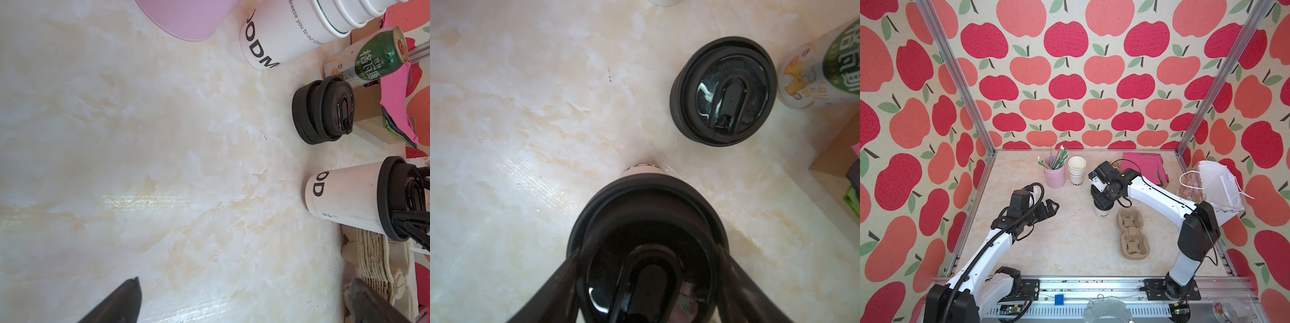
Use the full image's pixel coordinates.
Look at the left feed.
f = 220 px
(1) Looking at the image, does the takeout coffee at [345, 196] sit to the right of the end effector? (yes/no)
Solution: Yes.
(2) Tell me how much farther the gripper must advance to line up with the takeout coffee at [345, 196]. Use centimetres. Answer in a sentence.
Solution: The approach depth from the fingertips to the takeout coffee at [345, 196] is about 15.8 centimetres.
